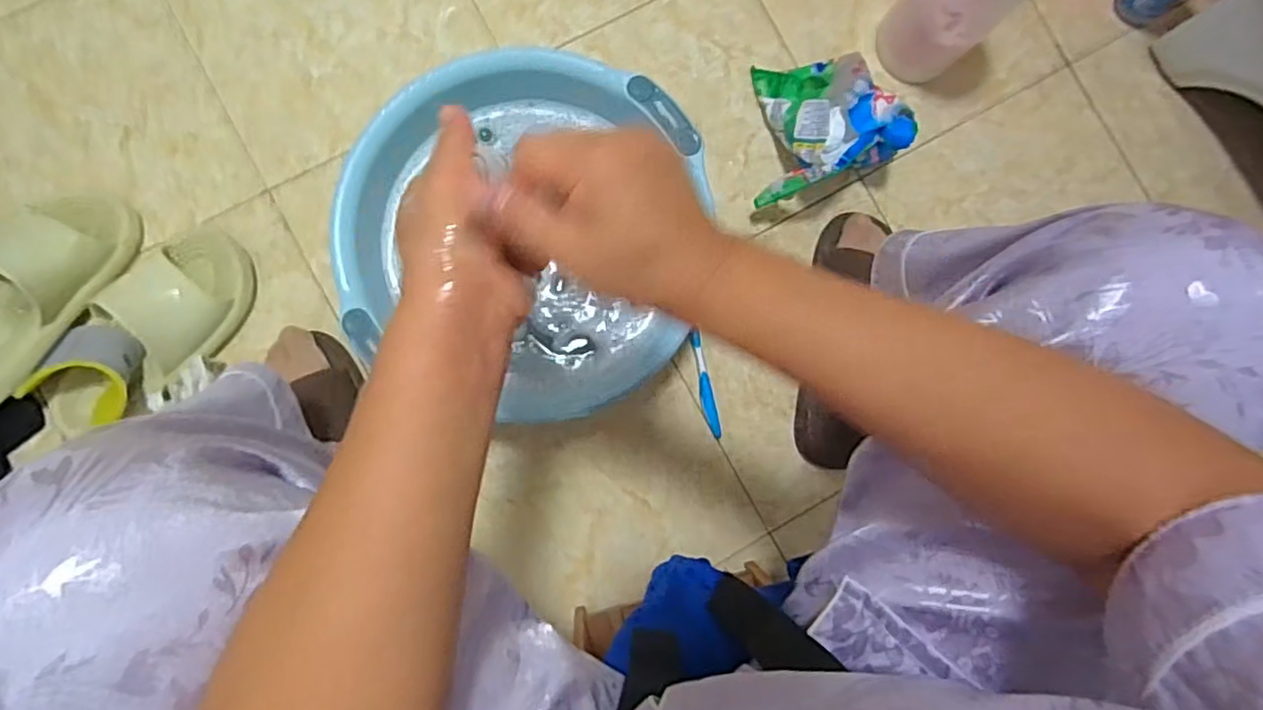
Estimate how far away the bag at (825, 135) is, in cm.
74.4
